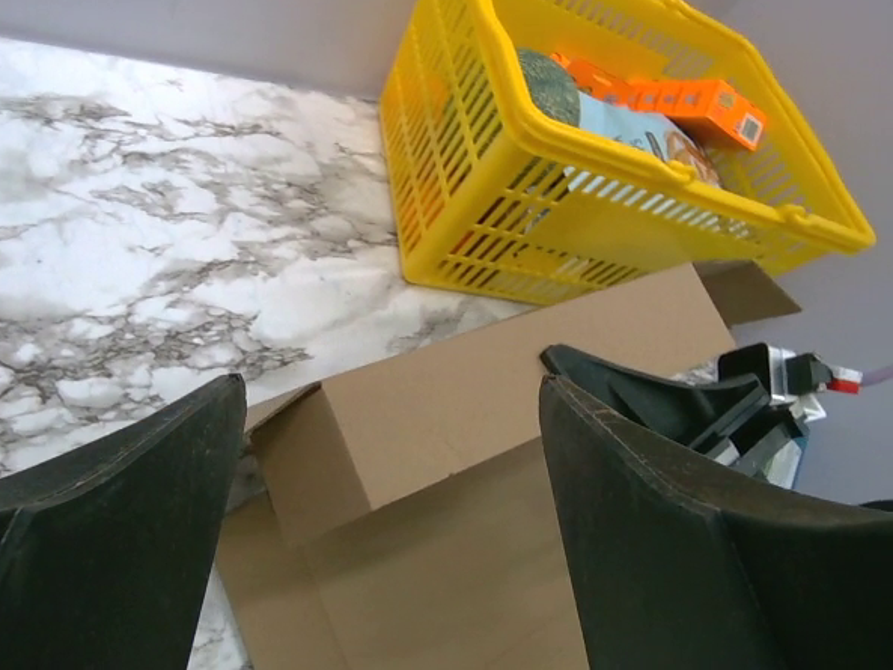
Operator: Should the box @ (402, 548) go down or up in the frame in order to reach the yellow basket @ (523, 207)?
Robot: up
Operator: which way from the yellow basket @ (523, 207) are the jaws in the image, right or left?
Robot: left
